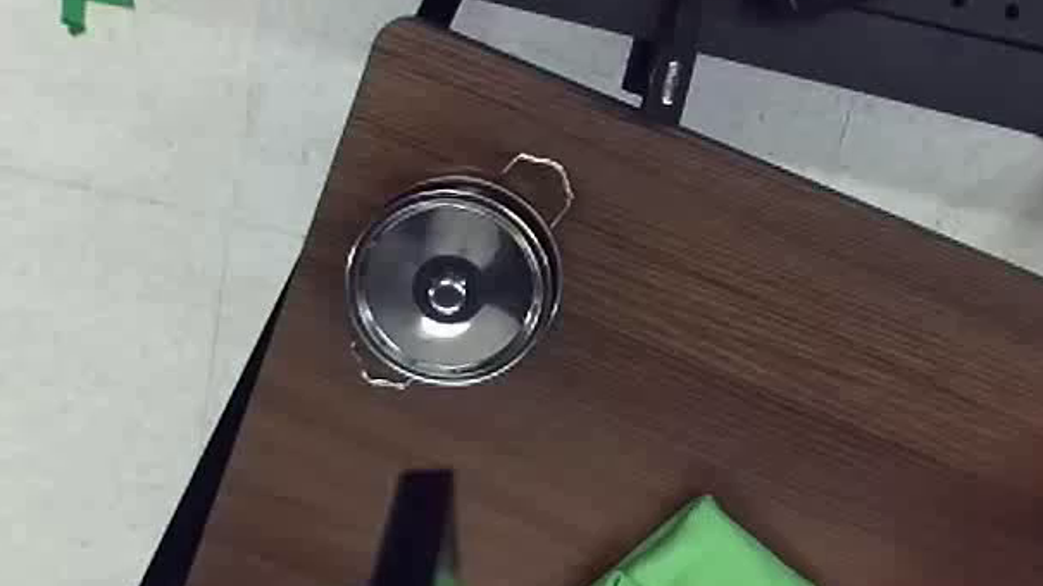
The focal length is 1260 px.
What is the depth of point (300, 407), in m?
0.67
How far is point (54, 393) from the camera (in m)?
1.46
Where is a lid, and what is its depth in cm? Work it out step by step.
Position in the image: (449, 266)
Endpoints: (371, 351), (530, 219)
Apparent span = √((530 - 371)² + (351 - 219)²) = 207 px
True span ≈ 9.8 cm
Depth = focal length × true span / apparent span = 1260 × 9.8 / 207 = 59.7 cm
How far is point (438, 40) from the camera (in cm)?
59.3
